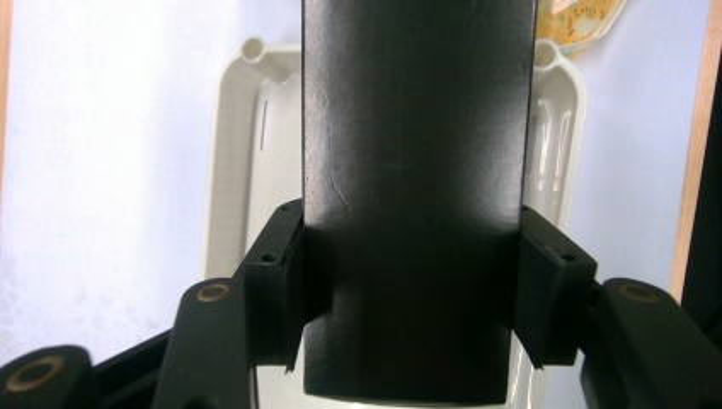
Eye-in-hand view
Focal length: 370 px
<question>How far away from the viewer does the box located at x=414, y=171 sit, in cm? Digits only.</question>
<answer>8.3</answer>
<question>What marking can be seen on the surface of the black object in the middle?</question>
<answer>It has a few thin, light scratches on it.</answer>
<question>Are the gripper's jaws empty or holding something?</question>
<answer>Holding something</answer>
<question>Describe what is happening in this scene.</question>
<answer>A gripper with black jaws is holding a smooth black rectangular object between them. Behind it is an off-white tray with rounded corners on a pale surface, and part of an orange-yellow item with dark specks shows at the top.</answer>
